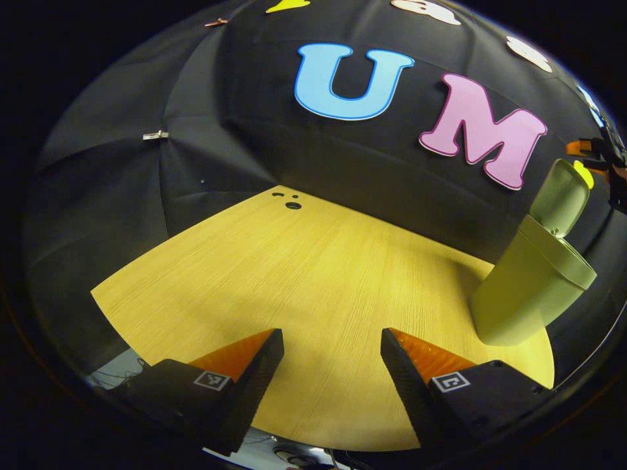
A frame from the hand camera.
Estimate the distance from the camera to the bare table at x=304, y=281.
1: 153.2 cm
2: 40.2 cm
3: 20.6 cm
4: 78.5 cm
2
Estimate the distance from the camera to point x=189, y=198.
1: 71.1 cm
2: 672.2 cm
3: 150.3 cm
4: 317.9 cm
1
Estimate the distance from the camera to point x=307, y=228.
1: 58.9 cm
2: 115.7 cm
1
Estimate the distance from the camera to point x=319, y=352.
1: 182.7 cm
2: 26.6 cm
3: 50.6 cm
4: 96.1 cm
2
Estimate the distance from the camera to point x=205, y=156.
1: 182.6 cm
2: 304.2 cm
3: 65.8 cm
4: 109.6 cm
3
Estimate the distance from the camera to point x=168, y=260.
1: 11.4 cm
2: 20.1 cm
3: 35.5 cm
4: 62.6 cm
3
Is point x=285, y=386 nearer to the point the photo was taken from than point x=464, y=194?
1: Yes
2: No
1
